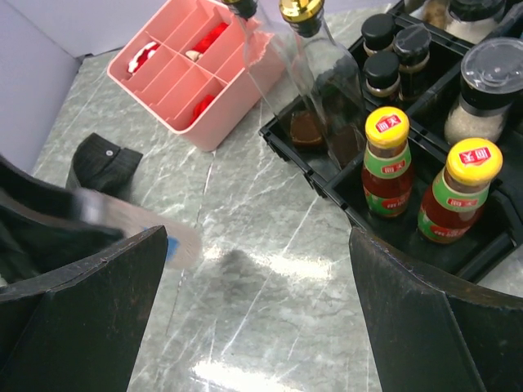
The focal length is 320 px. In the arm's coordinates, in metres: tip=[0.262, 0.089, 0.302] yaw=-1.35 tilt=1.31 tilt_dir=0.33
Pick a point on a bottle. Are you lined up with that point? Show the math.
Bottle: pixel (453, 203)
Where the gripper would land if lowered vertically: (354, 298)
Error right in the picture ≈ 0.107 m
Error up in the picture ≈ 0.057 m
Picture right, in the arm's axes = (cos(yaw), sin(yaw)) = (cos(-1.35), sin(-1.35)) = (0.219, -0.976)
Picture up, in the arm's axes = (-sin(yaw), cos(yaw)) = (0.976, 0.219)
Move = error right × picture right + error up × picture up = 0.107 × (0.219, -0.976) + 0.057 × (0.976, 0.219) = (0.079, -0.092) m
New position = tip + move = (0.262, 0.089) + (0.079, -0.092) = (0.341, -0.003) m
Distance to move = √(0.079² + (-0.092)²) = 0.121 m
Lined up (within 0.02 m)? 0.121 ≥ 0.02, so no
